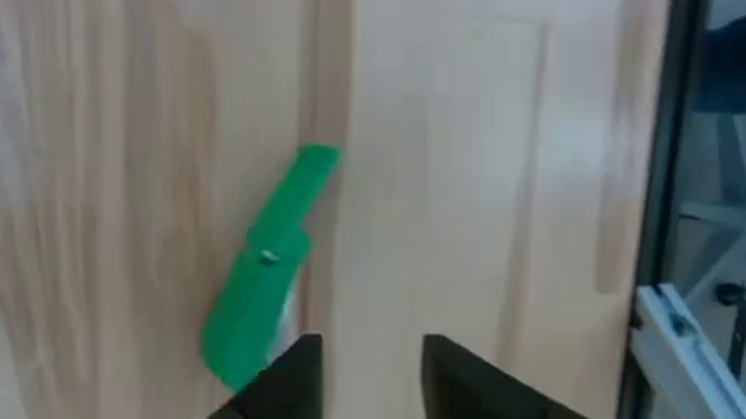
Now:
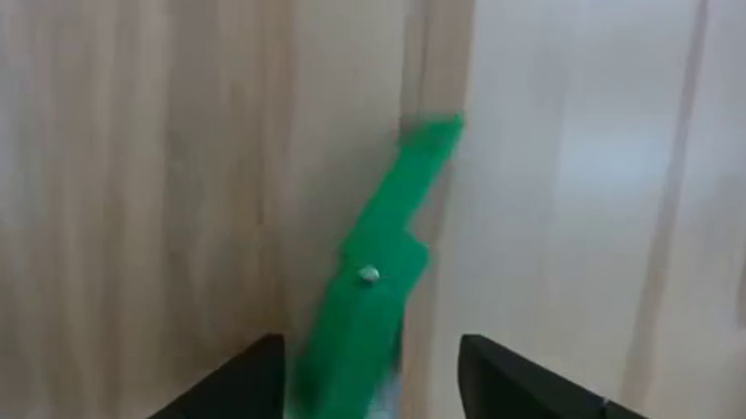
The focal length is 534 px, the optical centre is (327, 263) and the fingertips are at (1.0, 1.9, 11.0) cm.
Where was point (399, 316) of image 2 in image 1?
[290, 287]
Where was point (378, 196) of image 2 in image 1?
[275, 200]
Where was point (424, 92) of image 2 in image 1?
[314, 127]
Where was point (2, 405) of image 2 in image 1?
[15, 351]
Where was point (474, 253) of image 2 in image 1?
[362, 239]
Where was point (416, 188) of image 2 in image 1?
[305, 194]
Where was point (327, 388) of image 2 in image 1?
[234, 337]
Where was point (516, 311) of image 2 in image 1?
[400, 283]
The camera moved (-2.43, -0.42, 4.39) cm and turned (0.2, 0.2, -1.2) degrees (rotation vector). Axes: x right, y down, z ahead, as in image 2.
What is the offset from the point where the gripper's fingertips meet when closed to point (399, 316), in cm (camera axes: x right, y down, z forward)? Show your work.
In image 1: (290, 287)
Lens distortion: small
With the camera's turn undone = (290, 287) rotated by (-0.2, -0.2, 1.2) degrees = (288, 288)
Disparity in x = 288 − 399 = -111 px
Pixels from centre = 288 − 327 = -39 px
Depth = (focal length × move right − pixels from centre × move ahead) / disparity = (534 × (-2.43) − (-39) × 4.39) / (-111) = (-1297.62 − (-171.21)) / (-111) = -1126.41 / (-111) = 10.1 cm
Right of the camera = (x − centre x) × depth / focal length = (399 − 327) × 10.1 / 534 = 1.4 cm
Down from the camera = (y − centre y) × depth / focal length = (316 − 263) × 10.1 / 534 = 1.0 cm
From the fingertips = (right, down, depth) − fingertips = (1.4, 1.0, 10.1) − (1.0, 1.9, 11.0) = (0.4, -0.9, -0.9) cm
Between the fingers? maybe
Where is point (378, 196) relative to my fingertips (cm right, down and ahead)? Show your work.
In image 1: (275, 200)
Lens distortion: small
With the camera's turn undone = (275, 200) rotated by (-0.2, -0.2, 1.2) degrees = (274, 201)
Disparity in x = 274 − 378 = -104 px
Pixels from centre = 274 − 327 = -53 px
Depth = (focal length × move right − pixels from centre × move ahead) / disparity = (534 × (-2.43) − (-53) × 4.39) / (-104) = (-1297.62 − (-232.67)) / (-104) = -1064.95 / (-104) = 10.2 cm
Right of the camera = (x − centre x) × depth / focal length = (378 − 327) × 10.2 / 534 = 1.0 cm
Down from the camera = (y − centre y) × depth / focal length = (196 − 263) × 10.2 / 534 = -1.3 cm
From the fingertips = (right, down, depth) − fingertips = (1.0, -1.3, 10.2) − (1.0, 1.9, 11.0) = (0.0, -3.2, -0.8) cm
Between the fingers? no
